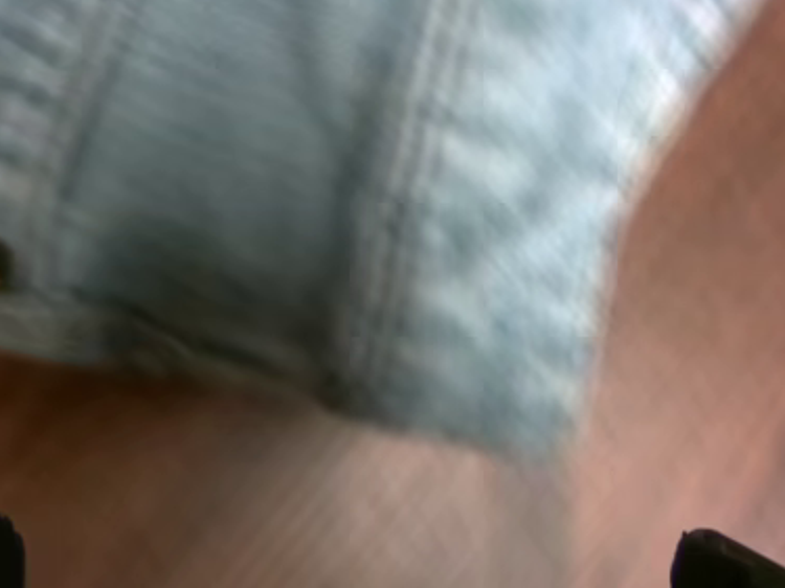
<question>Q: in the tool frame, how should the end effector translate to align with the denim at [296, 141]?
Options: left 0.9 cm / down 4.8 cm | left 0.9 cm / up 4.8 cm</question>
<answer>left 0.9 cm / up 4.8 cm</answer>
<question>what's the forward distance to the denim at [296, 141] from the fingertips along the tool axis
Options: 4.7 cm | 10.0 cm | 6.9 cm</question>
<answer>4.7 cm</answer>
